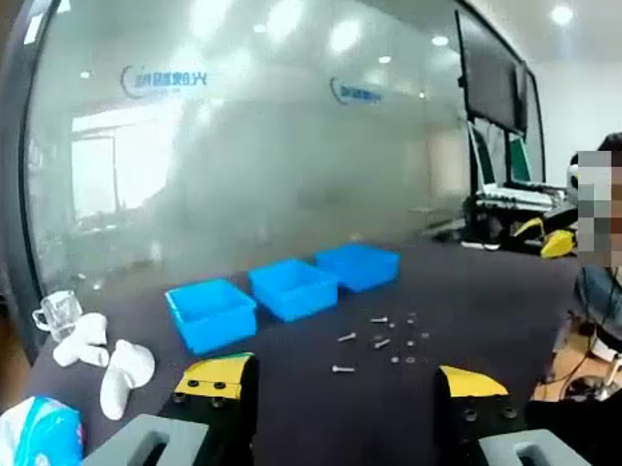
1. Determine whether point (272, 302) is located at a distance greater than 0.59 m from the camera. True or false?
False
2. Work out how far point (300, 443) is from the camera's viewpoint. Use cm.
20.2
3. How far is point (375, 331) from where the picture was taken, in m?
0.385
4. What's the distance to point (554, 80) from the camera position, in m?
2.102
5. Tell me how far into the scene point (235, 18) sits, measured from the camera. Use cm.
62.9
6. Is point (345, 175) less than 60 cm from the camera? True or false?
False
